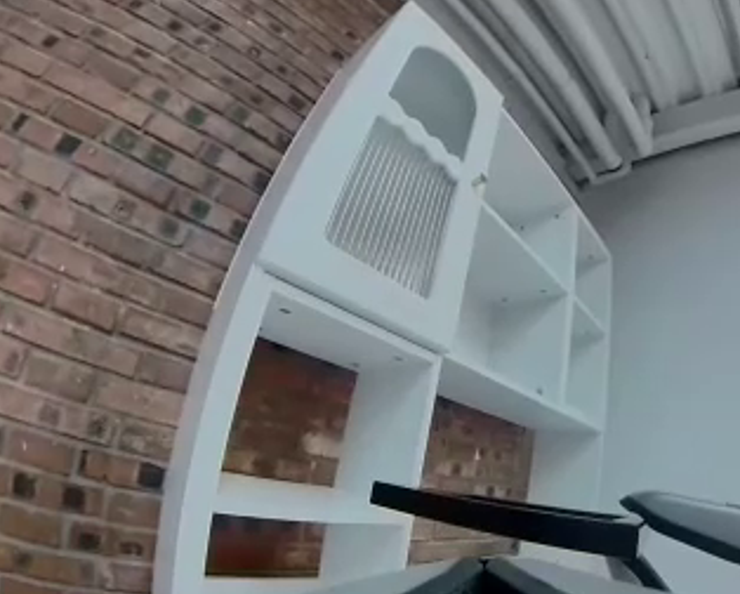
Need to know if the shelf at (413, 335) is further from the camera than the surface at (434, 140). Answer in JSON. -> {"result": false}
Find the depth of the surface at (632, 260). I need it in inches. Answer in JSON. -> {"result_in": 51.5}
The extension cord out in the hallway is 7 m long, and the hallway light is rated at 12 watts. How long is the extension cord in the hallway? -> The extension cord is 7 m long.
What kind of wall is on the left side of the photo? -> A brick wall
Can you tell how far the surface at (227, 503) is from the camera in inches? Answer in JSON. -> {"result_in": 13.2}
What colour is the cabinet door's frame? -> White
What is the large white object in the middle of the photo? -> It is a white shelving unit with a cabinet door.
